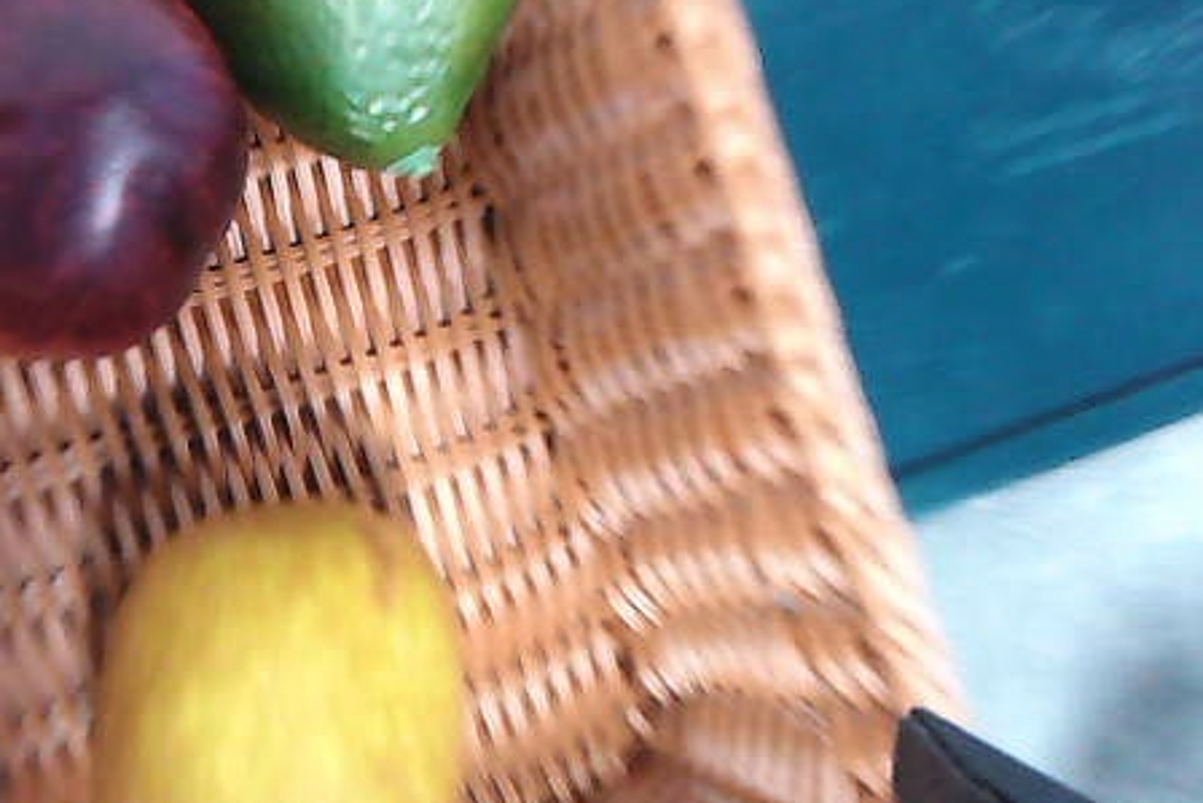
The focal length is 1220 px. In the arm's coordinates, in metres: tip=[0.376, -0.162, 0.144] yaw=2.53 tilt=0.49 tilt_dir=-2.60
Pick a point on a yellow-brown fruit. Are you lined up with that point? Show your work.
Yellow-brown fruit: at (277, 726)
Spot straight below the gripper: (372, 693)
Gap right in the image ≈ -0.014 m
Gap up in the image ≈ -0.005 m
Image right, in the arm's axes = (cos(yaw), sin(yaw)) = (cos(2.53), sin(2.53)) = (-0.819, 0.574)
Image up, in the arm's axes = (-sin(yaw), cos(yaw)) = (-0.574, -0.819)
Move = gap right · image right + gap up · image up = -0.014 · (-0.819, 0.574) + (-0.005) · (-0.574, -0.819) = (0.014, -0.004) m
Target = tip + move = (0.376, -0.162) + (0.014, -0.004) = (0.390, -0.166) m
Distance to move = √(0.014² + (-0.004)²) = 0.015 m
Lined up (within 0.02 m)? 0.015 < 0.02, so yes
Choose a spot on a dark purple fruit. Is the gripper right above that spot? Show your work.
Dark purple fruit: at (49, 140)
Spot straight below the gripper: (372, 693)
Gap right in the image ≈ -0.046 m
Gap up in the image ≈ 0.075 m
Image right, in the arm's axes = (cos(yaw), sin(yaw)) = (cos(2.53), sin(2.53)) = (-0.819, 0.574)
Image up, in the arm's axes = (-sin(yaw), cos(yaw)) = (-0.574, -0.819)
Move = gap right · image right + gap up · image up = -0.046 · (-0.819, 0.574) + 0.075 · (-0.574, -0.819) = (-0.005, -0.088) m
Target = tip + move = (0.376, -0.162) + (-0.005, -0.088) = (0.371, -0.250) m
Distance to move = √((-0.005)² + (-0.088)²) = 0.088 m
Lined up (within 0.02 m)? 0.088 ≥ 0.02, so no
